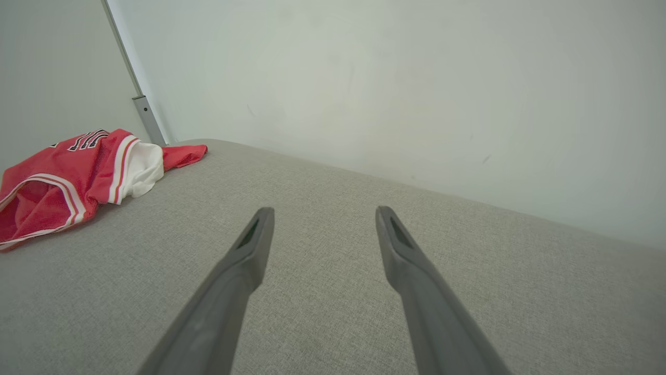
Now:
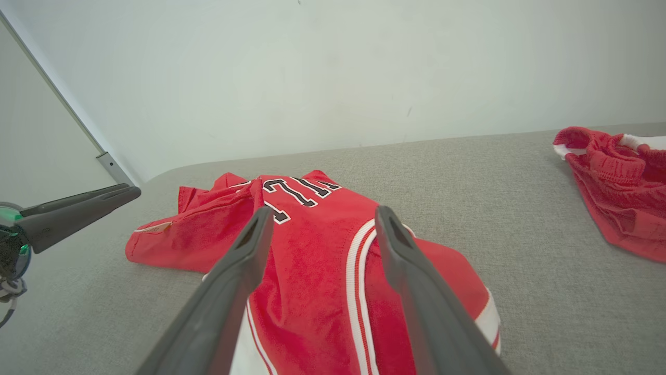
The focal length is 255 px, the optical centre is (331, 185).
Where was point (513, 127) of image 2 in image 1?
[608, 218]
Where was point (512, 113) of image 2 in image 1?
[614, 201]
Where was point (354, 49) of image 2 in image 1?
[446, 66]
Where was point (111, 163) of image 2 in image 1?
[145, 109]
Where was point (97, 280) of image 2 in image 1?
[73, 265]
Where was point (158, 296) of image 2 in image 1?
[127, 329]
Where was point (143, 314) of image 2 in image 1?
[103, 350]
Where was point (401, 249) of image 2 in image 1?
on the gripper
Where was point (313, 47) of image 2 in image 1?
[397, 50]
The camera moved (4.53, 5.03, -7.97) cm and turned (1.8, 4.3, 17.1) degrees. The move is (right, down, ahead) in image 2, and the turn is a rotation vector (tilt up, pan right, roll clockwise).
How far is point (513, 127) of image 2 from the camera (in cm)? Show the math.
In image 1: (608, 218)
Lens distortion: too large to triangulate
Depth by eye ≈ 48.5 cm
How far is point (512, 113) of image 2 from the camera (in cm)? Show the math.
In image 1: (614, 201)
Lens distortion: too large to triangulate
Depth by eye ≈ 47.1 cm
